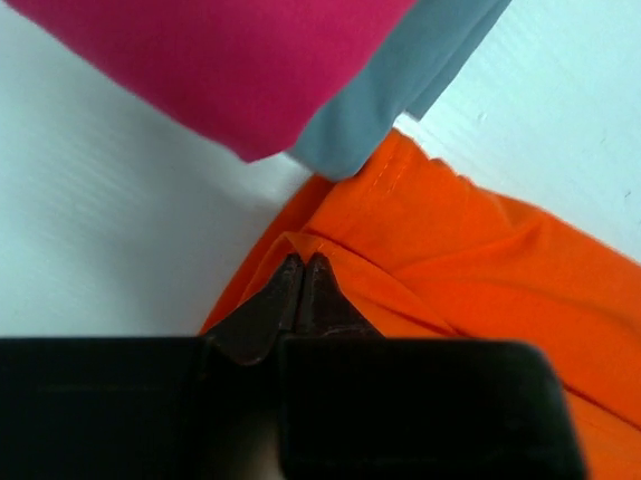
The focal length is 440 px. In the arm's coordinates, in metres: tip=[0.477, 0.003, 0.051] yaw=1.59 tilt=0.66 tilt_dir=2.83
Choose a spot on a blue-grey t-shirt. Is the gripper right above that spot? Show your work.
Blue-grey t-shirt: pixel (420, 67)
Spot straight below the gripper: (293, 240)
Error right in the image: about 0.038 m
Error up in the image: about 0.064 m
Image right, in the arm's axes = (cos(yaw), sin(yaw)) = (cos(1.59), sin(1.59)) = (-0.019, 1.000)
Image up, in the arm's axes = (-sin(yaw), cos(yaw)) = (-1.000, -0.019)
Move = error right * image right + error up * image up = 0.038 * (-0.019, 1.000) + 0.064 * (-1.000, -0.019) = (-0.065, 0.037) m
Target = tip + move = (0.477, 0.003) + (-0.065, 0.037) = (0.412, 0.040) m
Distance to move = sqrt((-0.065)^2 + 0.037^2) = 0.075 m
Lined up (within 0.02 m)? 0.075 >= 0.02, so no
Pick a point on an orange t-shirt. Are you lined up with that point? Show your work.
Orange t-shirt: pixel (478, 269)
Spot straight below the gripper: (293, 240)
Error right in the image: about 0.085 m
Error up in the image: about -0.021 m
Image right, in the arm's axes = (cos(yaw), sin(yaw)) = (cos(1.59), sin(1.59)) = (-0.019, 1.000)
Image up, in the arm's axes = (-sin(yaw), cos(yaw)) = (-1.000, -0.019)
Move = error right * image right + error up * image up = 0.085 * (-0.019, 1.000) + (-0.021) * (-1.000, -0.019) = (0.019, 0.085) m
Target = tip + move = (0.477, 0.003) + (0.019, 0.085) = (0.496, 0.088) m
Distance to move = sqrt(0.019^2 + 0.085^2) = 0.087 m
Lined up (within 0.02 m)? 0.087 >= 0.02, so no
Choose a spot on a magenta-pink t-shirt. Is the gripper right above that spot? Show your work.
Magenta-pink t-shirt: pixel (220, 21)
Spot straight below the gripper: (293, 240)
Error right in the image: about -0.024 m
Error up in the image: about 0.072 m
Image right, in the arm's axes = (cos(yaw), sin(yaw)) = (cos(1.59), sin(1.59)) = (-0.019, 1.000)
Image up, in the arm's axes = (-sin(yaw), cos(yaw)) = (-1.000, -0.019)
Move = error right * image right + error up * image up = -0.024 * (-0.019, 1.000) + 0.072 * (-1.000, -0.019) = (-0.072, -0.025) m
Target = tip + move = (0.477, 0.003) + (-0.072, -0.025) = (0.405, -0.022) m
Distance to move = sqrt((-0.072)^2 + (-0.025)^2) = 0.076 m
Lined up (within 0.02 m)? 0.076 >= 0.02, so no
